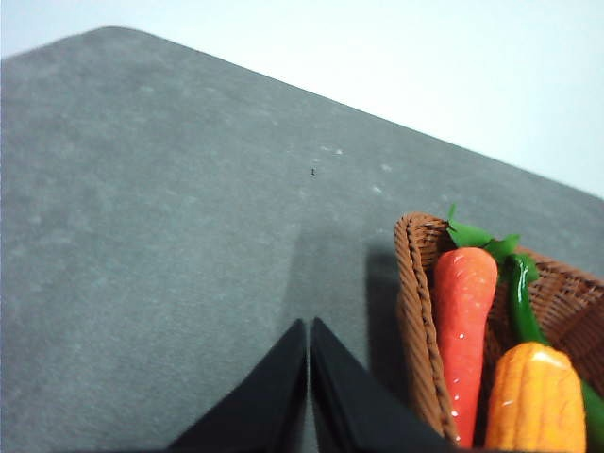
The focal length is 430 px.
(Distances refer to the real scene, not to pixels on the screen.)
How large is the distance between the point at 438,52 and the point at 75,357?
639 mm

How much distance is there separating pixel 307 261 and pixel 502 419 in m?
0.178

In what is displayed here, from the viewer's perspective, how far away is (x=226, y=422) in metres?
0.074

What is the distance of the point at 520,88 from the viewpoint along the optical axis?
68.6 cm

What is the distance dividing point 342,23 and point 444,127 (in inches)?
9.61

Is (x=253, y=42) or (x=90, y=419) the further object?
(x=253, y=42)

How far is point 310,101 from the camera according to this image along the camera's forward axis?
687 mm

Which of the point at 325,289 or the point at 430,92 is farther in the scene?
the point at 430,92

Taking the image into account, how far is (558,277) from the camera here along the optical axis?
0.344 meters

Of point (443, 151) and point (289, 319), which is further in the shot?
point (443, 151)

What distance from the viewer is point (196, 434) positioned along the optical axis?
71mm

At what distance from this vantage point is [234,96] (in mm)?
588

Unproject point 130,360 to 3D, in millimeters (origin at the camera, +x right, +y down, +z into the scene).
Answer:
(-97, 72, 229)

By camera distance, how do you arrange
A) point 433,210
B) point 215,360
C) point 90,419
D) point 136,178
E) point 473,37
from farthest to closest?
point 473,37, point 433,210, point 136,178, point 215,360, point 90,419

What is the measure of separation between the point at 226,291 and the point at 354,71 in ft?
1.677

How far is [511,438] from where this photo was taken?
20.6 centimetres

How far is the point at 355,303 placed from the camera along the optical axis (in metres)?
0.326

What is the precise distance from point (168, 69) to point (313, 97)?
9.07 inches

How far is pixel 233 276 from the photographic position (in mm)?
306

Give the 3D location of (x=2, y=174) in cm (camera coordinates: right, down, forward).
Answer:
(-22.4, -3.7, 30.9)

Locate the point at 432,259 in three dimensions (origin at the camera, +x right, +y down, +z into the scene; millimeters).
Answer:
(91, 26, 331)

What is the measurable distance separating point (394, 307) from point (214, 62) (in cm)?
51.8

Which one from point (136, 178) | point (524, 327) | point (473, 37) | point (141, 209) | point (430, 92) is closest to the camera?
point (524, 327)
